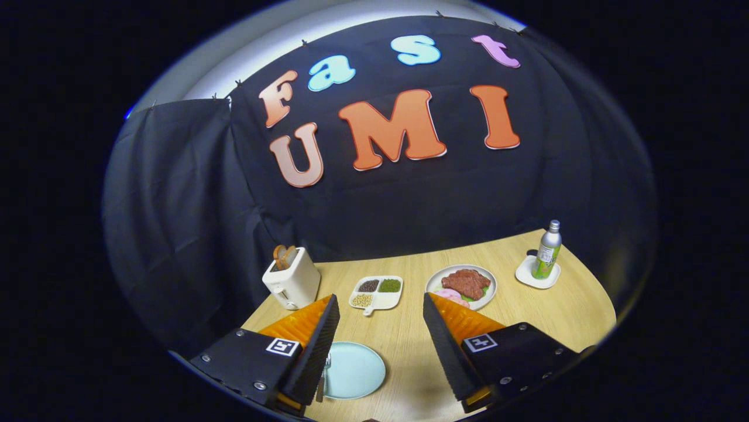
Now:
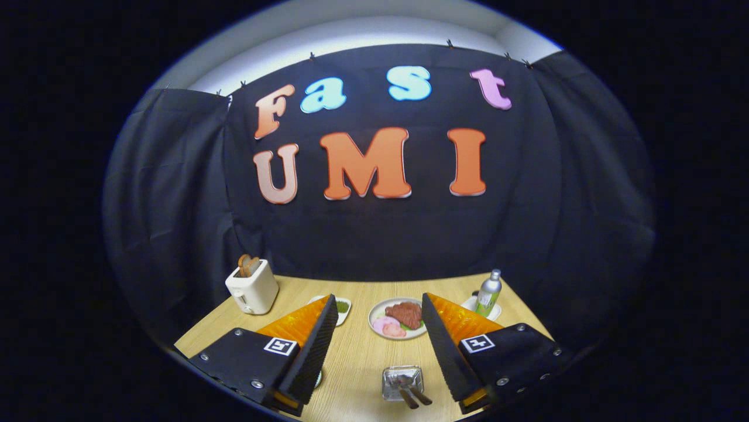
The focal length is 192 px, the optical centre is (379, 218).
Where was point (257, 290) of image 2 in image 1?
[298, 282]
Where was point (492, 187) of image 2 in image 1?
[525, 139]
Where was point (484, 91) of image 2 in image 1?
[490, 53]
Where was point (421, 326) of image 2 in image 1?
[484, 295]
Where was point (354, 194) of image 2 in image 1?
[387, 161]
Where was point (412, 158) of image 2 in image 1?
[440, 117]
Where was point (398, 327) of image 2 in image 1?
[460, 299]
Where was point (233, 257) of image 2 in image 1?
[266, 252]
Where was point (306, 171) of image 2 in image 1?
[330, 147]
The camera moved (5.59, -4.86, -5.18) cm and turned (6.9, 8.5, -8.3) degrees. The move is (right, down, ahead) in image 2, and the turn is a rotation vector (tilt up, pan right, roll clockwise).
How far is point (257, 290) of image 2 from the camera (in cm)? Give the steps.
Same point in image 1: (298, 282)
Lens distortion: too large to triangulate
Estimated depth: about 51.6 cm
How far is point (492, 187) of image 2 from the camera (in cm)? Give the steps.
Same point in image 1: (525, 139)
Lens distortion: too large to triangulate
Estimated depth: about 69.7 cm
